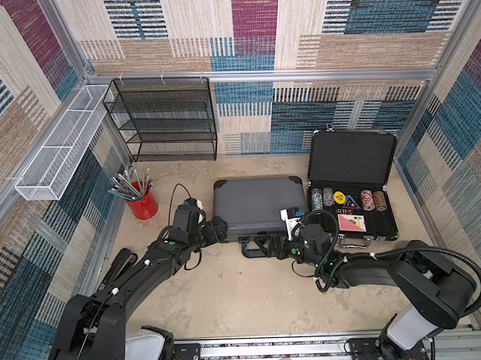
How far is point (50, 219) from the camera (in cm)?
78.9
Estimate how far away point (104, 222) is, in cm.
108.3
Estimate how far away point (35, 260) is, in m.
0.732
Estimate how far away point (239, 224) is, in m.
0.904
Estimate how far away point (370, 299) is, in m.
0.852
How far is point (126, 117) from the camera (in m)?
1.105
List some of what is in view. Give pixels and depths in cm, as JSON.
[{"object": "black poker set case", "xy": [352, 170], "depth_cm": 105.9}, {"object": "red poker chip stack", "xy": [367, 198], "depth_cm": 102.5}, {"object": "brown poker chip stack", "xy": [379, 196], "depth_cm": 103.8}, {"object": "red metal pencil bucket", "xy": [145, 208], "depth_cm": 97.8}, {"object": "black mesh shelf rack", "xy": [163, 116], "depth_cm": 110.9}, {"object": "pink playing card deck", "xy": [355, 222], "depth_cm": 98.3}]
